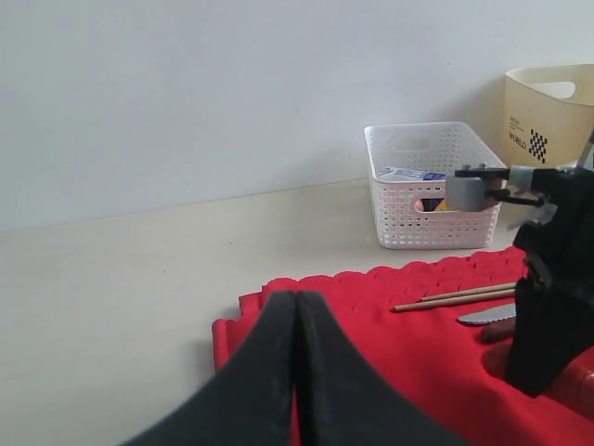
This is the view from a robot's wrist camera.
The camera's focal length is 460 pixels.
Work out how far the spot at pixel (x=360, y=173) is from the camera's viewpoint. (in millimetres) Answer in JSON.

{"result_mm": 772}

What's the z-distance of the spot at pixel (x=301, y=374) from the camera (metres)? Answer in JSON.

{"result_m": 0.10}

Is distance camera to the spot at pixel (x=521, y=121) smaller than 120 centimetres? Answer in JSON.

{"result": true}

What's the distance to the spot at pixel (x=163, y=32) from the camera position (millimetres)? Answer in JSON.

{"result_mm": 602}

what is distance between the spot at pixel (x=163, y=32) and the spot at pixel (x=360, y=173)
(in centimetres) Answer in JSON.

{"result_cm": 37}

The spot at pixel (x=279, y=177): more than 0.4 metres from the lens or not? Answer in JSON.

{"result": true}

